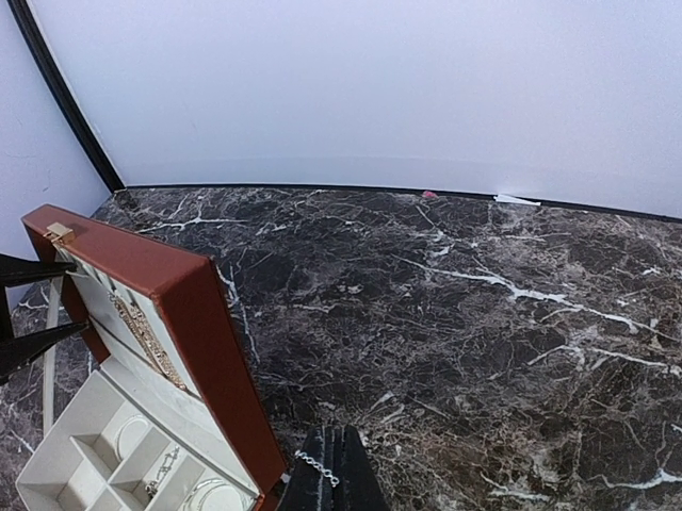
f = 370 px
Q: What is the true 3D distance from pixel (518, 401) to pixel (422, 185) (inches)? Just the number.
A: 13.0
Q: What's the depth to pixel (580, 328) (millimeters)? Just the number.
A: 287
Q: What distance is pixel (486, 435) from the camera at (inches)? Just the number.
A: 9.8
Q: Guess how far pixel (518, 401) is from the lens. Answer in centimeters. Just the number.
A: 26.1
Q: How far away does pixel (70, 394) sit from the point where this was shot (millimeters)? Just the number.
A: 364
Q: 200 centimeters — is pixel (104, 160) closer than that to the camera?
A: Yes
